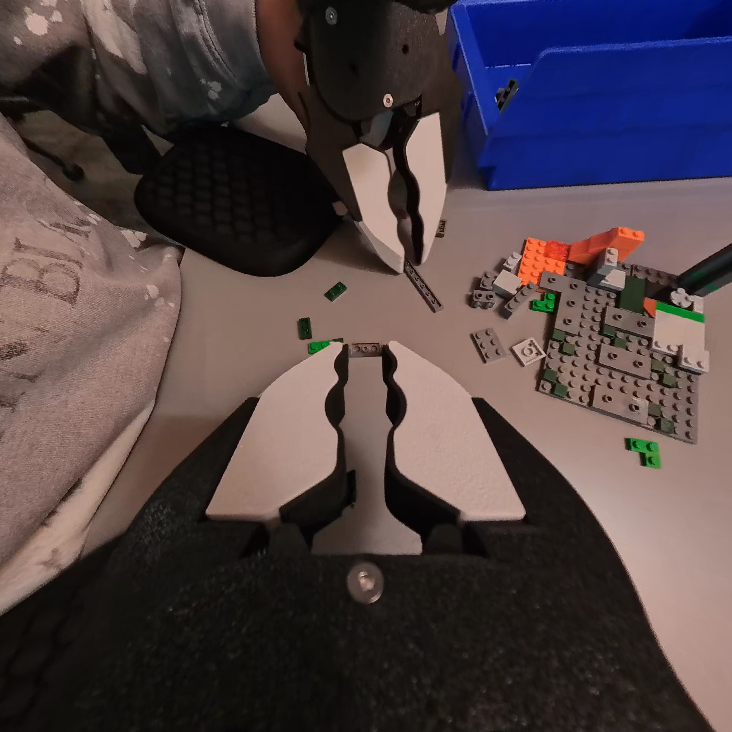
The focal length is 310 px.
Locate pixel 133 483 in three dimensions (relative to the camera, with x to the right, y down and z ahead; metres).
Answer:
(-0.148, 0.075, 0.195)

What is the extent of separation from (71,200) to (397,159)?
0.705 ft

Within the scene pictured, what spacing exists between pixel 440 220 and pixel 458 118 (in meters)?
0.08

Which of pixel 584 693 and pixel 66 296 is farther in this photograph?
pixel 66 296

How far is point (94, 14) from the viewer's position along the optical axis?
22.7 cm

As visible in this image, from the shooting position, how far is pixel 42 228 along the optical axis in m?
0.17

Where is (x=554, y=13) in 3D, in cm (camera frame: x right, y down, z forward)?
(18.8, -35.2, 30.6)

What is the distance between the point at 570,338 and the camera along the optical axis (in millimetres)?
217

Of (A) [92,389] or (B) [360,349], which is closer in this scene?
(B) [360,349]

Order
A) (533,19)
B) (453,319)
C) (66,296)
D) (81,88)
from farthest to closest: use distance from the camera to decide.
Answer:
(533,19) → (81,88) → (453,319) → (66,296)

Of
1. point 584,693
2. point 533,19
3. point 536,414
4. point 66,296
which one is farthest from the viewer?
point 533,19

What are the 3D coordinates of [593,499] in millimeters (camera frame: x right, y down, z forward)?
(136, 80, 184)

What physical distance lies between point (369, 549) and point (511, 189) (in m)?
0.31

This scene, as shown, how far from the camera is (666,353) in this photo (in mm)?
211

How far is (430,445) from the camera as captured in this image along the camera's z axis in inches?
3.10

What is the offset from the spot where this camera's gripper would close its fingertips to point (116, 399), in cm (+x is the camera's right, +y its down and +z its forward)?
(-14.8, 2.8, 3.8)

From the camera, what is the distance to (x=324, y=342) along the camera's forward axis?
222 mm

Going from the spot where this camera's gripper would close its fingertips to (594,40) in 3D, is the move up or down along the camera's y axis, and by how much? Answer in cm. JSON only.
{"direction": "up", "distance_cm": 33.6}

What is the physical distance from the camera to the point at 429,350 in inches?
8.78

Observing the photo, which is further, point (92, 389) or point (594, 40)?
point (594, 40)

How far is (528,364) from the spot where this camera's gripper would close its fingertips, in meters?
0.13

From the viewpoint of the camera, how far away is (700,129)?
230mm

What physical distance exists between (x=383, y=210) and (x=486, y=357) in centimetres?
12.2

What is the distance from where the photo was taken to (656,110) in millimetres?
214

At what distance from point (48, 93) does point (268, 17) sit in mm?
226

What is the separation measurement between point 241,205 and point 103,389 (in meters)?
0.17

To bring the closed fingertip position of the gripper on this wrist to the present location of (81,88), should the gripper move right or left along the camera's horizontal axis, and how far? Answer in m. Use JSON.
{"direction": "left", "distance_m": 0.242}
